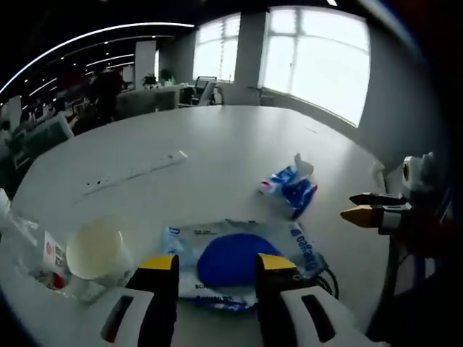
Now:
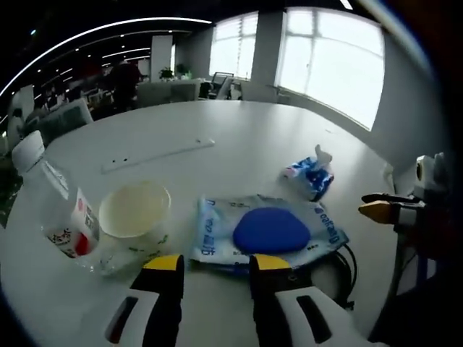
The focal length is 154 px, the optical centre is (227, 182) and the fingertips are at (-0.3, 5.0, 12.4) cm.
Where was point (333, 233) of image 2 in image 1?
[310, 259]
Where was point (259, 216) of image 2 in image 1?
[226, 244]
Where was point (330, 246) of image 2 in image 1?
[306, 274]
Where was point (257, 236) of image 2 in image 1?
[223, 267]
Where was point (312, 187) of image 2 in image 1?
[289, 204]
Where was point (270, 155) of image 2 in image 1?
[249, 166]
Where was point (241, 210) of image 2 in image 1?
[206, 238]
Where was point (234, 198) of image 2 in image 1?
[199, 225]
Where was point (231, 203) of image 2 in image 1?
[197, 231]
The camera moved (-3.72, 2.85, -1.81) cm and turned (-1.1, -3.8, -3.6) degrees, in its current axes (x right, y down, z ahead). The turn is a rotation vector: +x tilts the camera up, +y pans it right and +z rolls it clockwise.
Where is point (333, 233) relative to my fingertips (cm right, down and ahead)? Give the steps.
Match in image 1: (310, 259)
Lens distortion: too large to triangulate
Depth: about 16.6 cm
Right of the camera: about 14.7 cm
Down from the camera: about 7.2 cm
From the fingertips = (right, down, depth) - fingertips = (14.7, 7.2, 16.6) - (-0.3, 5.0, 12.4) = (15.0, 2.2, 4.2) cm
Between the fingers? no
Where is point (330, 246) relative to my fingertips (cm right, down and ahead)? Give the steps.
Match in image 1: (306, 274)
Lens distortion: too large to triangulate
Depth: about 15.2 cm
Right of the camera: about 13.4 cm
Down from the camera: about 8.4 cm
From the fingertips = (right, down, depth) - fingertips = (13.4, 8.4, 15.2) - (-0.3, 5.0, 12.4) = (13.7, 3.4, 2.8) cm
Between the fingers? no
